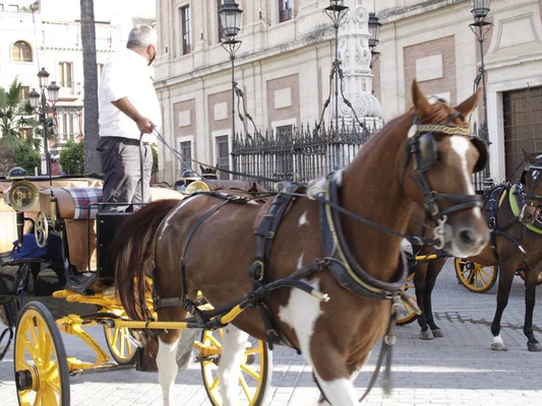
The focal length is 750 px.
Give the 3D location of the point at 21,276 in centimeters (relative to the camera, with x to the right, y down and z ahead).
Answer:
(-188, 56, 567)

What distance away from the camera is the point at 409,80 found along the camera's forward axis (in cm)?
2203

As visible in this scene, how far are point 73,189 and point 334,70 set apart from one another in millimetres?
9022

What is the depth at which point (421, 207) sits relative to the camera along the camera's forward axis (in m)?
3.28

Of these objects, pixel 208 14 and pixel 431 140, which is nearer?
pixel 431 140

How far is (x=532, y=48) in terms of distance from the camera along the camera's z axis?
1841 centimetres

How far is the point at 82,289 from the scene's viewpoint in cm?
502

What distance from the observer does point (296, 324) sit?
348 centimetres

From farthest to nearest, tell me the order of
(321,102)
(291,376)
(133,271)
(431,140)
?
(321,102) > (291,376) > (133,271) > (431,140)

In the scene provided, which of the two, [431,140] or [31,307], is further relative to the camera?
[31,307]

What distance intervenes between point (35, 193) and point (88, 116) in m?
9.69

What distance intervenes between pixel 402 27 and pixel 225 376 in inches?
740

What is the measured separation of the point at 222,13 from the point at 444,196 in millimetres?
13506

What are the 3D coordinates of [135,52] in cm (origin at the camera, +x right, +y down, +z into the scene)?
(-92, -103, 510)

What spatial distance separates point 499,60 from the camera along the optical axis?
1911 cm

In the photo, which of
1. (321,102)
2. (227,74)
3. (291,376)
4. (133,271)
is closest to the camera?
(133,271)

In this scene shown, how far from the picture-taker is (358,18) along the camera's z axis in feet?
46.0

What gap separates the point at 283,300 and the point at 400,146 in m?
0.92

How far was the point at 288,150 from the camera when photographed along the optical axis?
1678 cm

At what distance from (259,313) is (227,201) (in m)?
0.85

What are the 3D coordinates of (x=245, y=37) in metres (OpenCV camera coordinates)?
(-0.96, -6.31, 28.45)

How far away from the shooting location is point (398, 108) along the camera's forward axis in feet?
72.0

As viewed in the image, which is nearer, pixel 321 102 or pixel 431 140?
pixel 431 140
